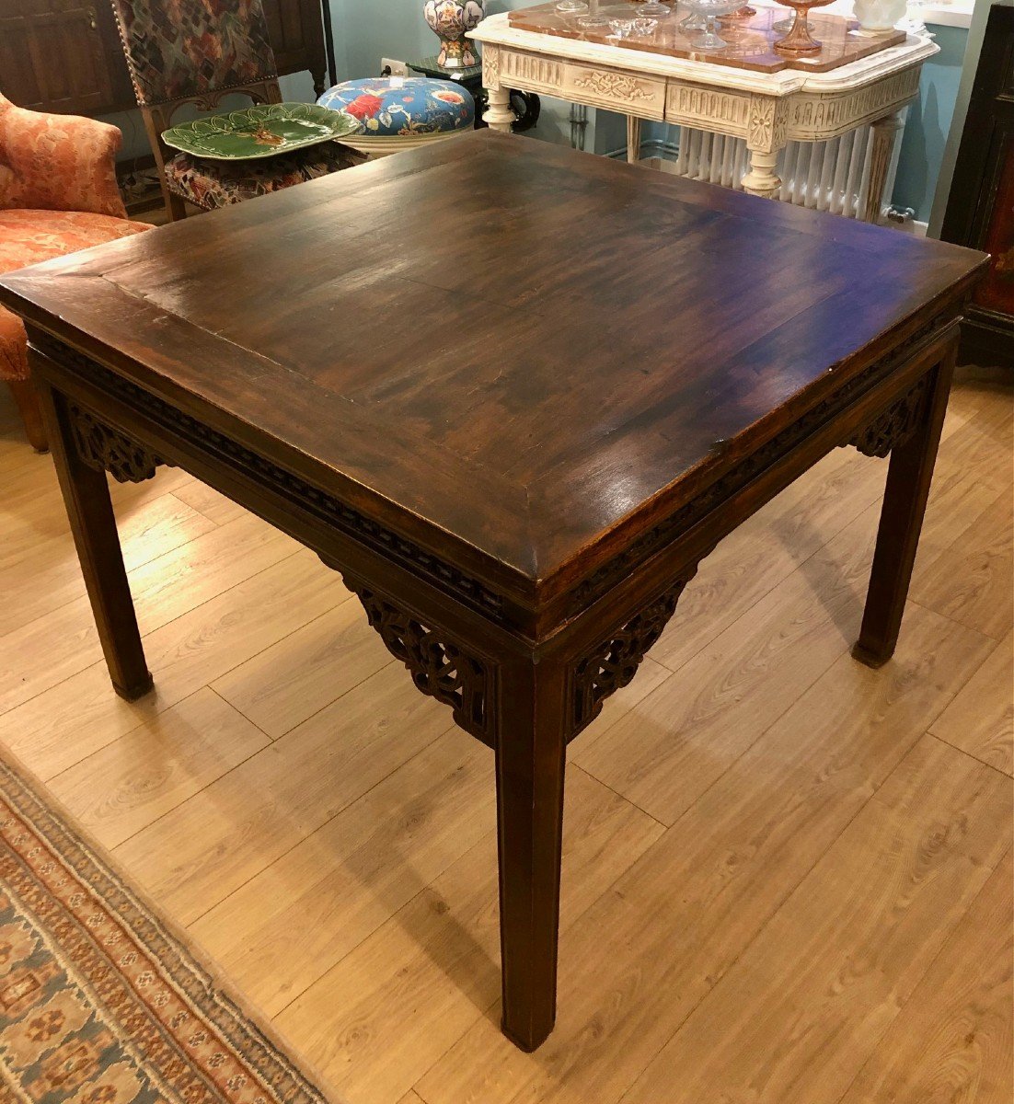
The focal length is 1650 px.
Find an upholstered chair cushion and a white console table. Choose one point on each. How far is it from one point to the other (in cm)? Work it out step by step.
Upholstered chair cushion: at (252, 175), depth ≈ 356.4 cm
White console table: at (712, 96), depth ≈ 337.3 cm
Offset in the image plane ≈ 97.6 cm
Depth offset = 356.4 - 337.3 = 19.1 cm
Straight-line distance = √(offset in the image plane² + depth offset²) = √(97.6² + 19.1²) = 99.5 cm
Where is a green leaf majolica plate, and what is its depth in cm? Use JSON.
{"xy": [259, 131], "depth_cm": 369.3}
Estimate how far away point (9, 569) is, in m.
2.941
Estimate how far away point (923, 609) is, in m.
2.838
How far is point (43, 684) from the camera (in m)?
2.723
